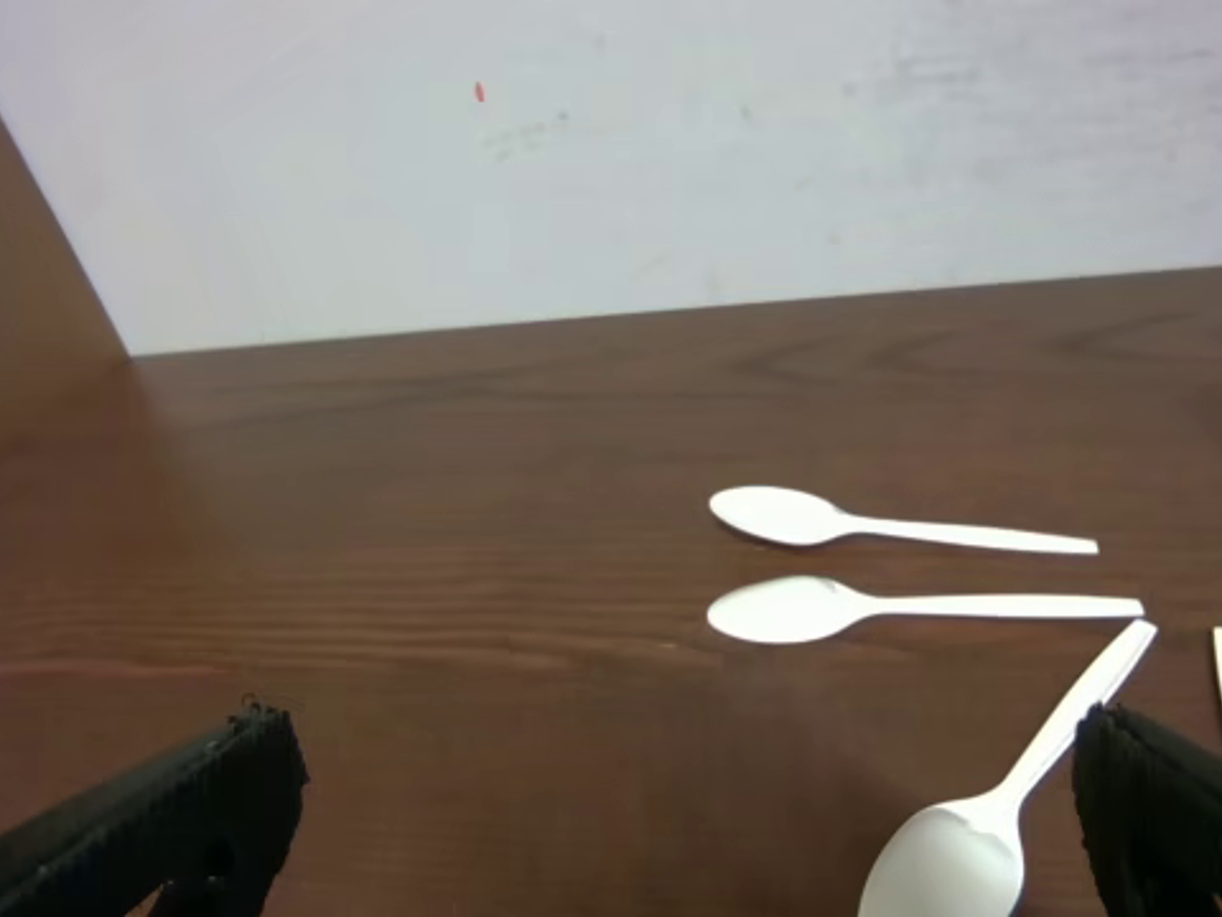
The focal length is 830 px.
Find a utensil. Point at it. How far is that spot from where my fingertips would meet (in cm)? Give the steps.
Where the fingertips would meet: at (669, 753), depth ≈ 9.5 cm
Utensil: at (793, 610), depth ≈ 34.2 cm
Forward = object depth - fingertip depth = 34.2 - 9.5 = 24.7 cm
Right of the fingertips ≈ 4.8 cm
Down from the fingertips ≈ 2.8 cm
Total distance = sqrt(forward^2 + right^2 + down^2) = sqrt(24.7^2 + 4.8^2 + 2.8^2) = 25.3 cm
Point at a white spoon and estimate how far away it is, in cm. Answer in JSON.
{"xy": [945, 874], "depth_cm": 24.0}
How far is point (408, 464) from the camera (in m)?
0.48
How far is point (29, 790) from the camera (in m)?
0.31
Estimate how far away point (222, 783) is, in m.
0.08
